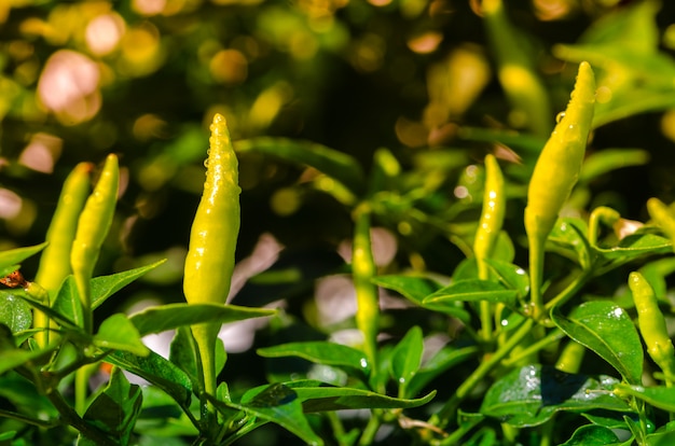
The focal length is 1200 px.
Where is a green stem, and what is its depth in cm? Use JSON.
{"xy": [480, 375], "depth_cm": 31.5}
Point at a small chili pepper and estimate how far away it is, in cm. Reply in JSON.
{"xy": [214, 242], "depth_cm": 27.1}
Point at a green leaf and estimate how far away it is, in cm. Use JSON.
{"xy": [347, 398], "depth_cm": 26.9}
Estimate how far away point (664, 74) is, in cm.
41.1
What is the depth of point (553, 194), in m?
0.287
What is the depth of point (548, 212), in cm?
29.1
